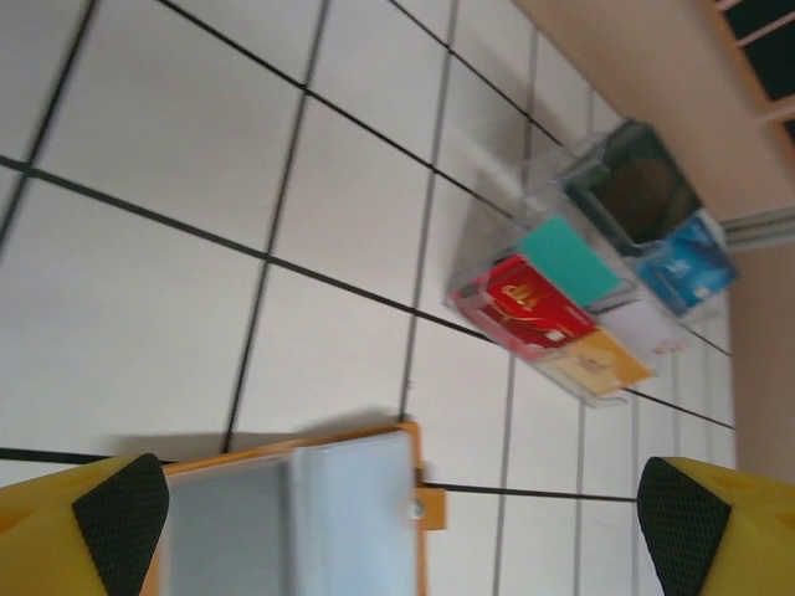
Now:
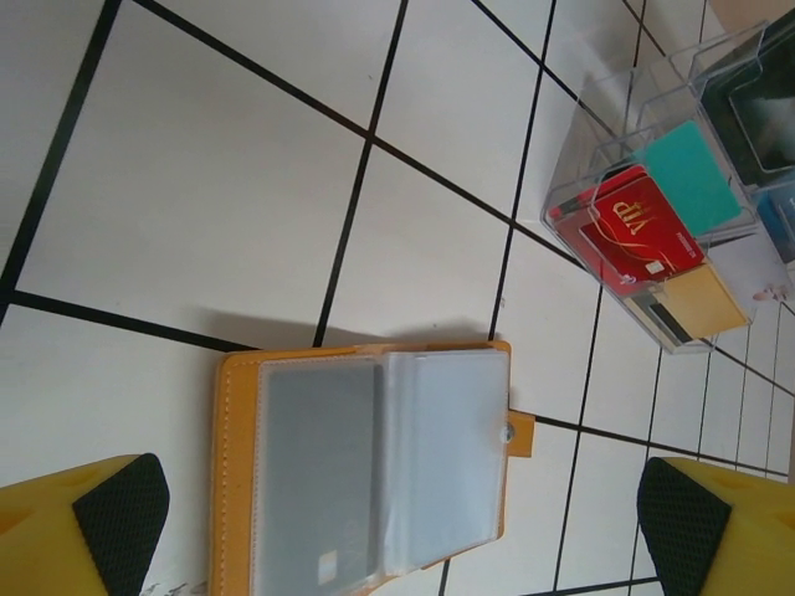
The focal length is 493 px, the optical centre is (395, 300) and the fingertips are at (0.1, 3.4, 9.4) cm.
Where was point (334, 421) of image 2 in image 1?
[240, 521]
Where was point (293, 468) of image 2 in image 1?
[200, 572]
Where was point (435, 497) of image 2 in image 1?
[349, 581]
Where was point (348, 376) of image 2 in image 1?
[252, 477]
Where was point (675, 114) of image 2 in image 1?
[544, 210]
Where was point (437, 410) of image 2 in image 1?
[343, 497]
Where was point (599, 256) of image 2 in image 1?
[502, 330]
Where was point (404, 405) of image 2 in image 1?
[311, 496]
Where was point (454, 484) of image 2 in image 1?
[366, 566]
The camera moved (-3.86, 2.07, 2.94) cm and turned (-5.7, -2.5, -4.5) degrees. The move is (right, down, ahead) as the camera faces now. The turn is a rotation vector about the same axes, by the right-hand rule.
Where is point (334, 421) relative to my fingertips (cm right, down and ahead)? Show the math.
In image 1: (240, 521)
Lens distortion: small
With the camera's turn undone = (240, 521) rotated by (5.7, 2.5, 4.5) degrees = (254, 451)
Parallax in x = 254 - 334 = -80 px
Pixels from centre = 254 - 395 = -141 px
Depth = (focal length × move right - pixels from centre × move ahead) / parallax = (493 × (-3.86) - (-141) × 2.94) / (-80) = (-1902.98 - (-414.54)) / (-80) = -1488.44 / (-80) = 18.6 cm
Right of the camera = (x - centre x) × depth / focal length = (334 - 395) × 18.6 / 493 = -2.3 cm
Down from the camera = (y - centre y) × depth / focal length = (421 - 300) × 18.6 / 493 = 4.6 cm
Offset = (right, down, depth) - fingertips = (-2.3, 4.6, 18.6) - (0.1, 3.4, 9.4) = (-2.4, 1.2, 9.2) cm
Is that point where the fingertips would close? no
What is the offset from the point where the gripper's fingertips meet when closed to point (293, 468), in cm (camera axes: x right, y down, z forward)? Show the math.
In image 1: (200, 572)
Lens distortion: small
With the camera's turn undone = (200, 572) rotated by (5.7, 2.5, 4.5) degrees = (215, 493)
Parallax in x = 215 - 293 = -78 px
Pixels from centre = 215 - 395 = -180 px
Depth = (focal length × move right - pixels from centre × move ahead) / parallax = (493 × (-3.86) - (-180) × 2.94) / (-78) = (-1902.98 - (-529.2)) / (-78) = -1373.78 / (-78) = 17.6 cm
Right of the camera = (x - centre x) × depth / focal length = (293 - 395) × 17.6 / 493 = -3.6 cm
Down from the camera = (y - centre y) × depth / focal length = (468 - 300) × 17.6 / 493 = 6.0 cm
Offset = (right, down, depth) - fingertips = (-3.6, 6.0, 17.6) - (0.1, 3.4, 9.4) = (-3.7, 2.6, 8.2) cm
Is that point where the fingertips would close? no
